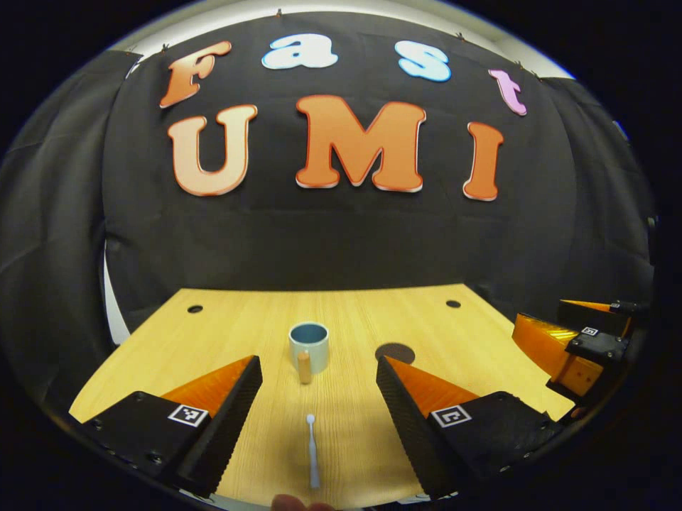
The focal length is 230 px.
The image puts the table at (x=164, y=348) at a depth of 13.7 inches.
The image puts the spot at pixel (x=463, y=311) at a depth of 23.1 inches.
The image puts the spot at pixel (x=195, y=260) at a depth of 22.3 inches.
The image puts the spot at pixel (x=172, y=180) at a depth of 19.0 inches.
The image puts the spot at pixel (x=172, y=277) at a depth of 22.1 inches.
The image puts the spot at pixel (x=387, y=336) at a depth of 18.1 inches.
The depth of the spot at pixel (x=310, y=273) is 25.0 inches.
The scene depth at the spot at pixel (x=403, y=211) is 23.4 inches.
